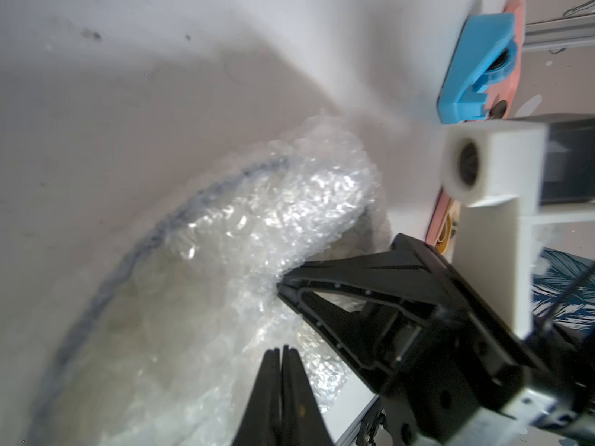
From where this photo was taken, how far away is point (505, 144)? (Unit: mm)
100 mm.
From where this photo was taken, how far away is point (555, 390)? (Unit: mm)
110 mm.
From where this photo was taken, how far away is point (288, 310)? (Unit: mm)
146 mm.
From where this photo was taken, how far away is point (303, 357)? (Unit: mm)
162 mm.
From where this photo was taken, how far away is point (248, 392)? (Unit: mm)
131 mm.
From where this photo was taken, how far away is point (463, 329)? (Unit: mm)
126 mm.
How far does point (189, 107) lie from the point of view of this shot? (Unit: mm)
81 mm.
